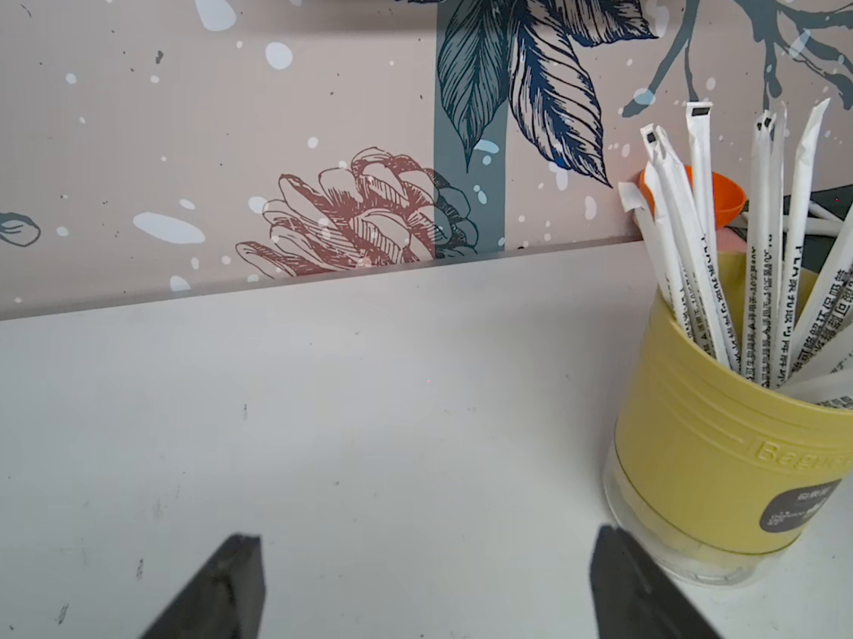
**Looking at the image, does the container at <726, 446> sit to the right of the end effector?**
yes

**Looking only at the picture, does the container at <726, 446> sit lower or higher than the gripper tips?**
higher

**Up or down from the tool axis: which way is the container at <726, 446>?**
down

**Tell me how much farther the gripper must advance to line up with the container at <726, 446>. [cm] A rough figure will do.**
12 cm

